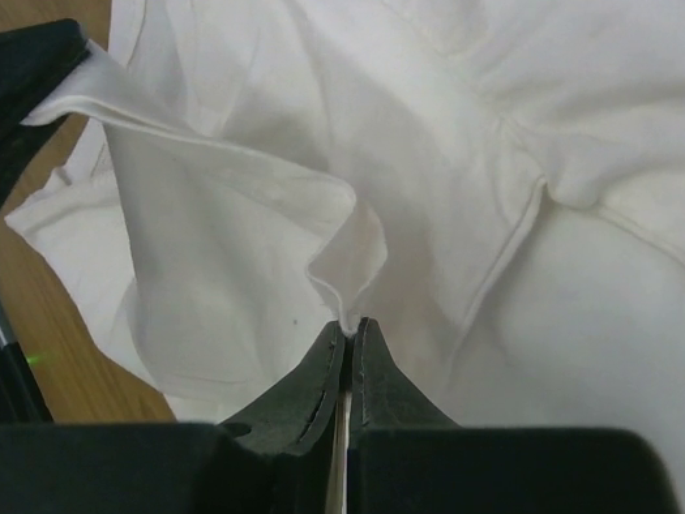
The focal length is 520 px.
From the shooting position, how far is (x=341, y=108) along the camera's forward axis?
0.199 m

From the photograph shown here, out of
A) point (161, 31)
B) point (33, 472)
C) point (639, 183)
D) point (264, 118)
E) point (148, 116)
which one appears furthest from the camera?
point (161, 31)

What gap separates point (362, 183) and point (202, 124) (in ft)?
0.329

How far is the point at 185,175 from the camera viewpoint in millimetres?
200

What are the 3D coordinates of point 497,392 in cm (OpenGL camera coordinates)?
(5.3, -4.6, -17.2)

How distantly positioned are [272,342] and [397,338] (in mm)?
56

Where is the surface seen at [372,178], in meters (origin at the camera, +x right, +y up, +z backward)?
(0.011, 0.030, -0.194)

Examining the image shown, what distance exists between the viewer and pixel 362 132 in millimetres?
195

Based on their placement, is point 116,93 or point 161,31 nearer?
point 116,93

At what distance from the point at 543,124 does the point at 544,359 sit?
7.4 centimetres

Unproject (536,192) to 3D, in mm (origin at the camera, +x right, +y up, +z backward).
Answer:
(61, 20, -159)

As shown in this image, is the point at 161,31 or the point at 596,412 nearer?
the point at 596,412

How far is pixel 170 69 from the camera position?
27.9 centimetres

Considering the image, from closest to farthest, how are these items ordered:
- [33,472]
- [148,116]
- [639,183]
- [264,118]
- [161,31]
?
[33,472] < [639,183] < [148,116] < [264,118] < [161,31]

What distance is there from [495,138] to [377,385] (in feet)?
0.337

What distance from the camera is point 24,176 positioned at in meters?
0.398

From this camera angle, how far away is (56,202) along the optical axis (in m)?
0.316

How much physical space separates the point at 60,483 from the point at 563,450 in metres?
0.032

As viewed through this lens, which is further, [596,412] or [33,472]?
[596,412]

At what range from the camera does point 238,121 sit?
23.4cm

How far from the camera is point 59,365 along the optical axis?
38.7 cm

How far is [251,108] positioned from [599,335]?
16.8 centimetres

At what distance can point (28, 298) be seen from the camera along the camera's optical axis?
1.346 ft
